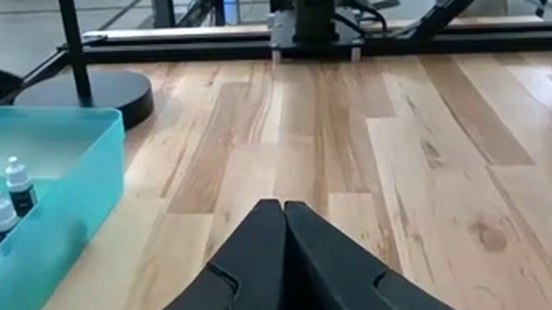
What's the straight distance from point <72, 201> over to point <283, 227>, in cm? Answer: 31.2 cm.
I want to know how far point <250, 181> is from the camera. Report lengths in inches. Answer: 17.9 in.
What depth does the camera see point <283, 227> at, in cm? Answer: 9.1 cm.
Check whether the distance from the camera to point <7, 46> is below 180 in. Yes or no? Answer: Yes.
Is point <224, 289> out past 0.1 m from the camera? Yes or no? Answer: No.
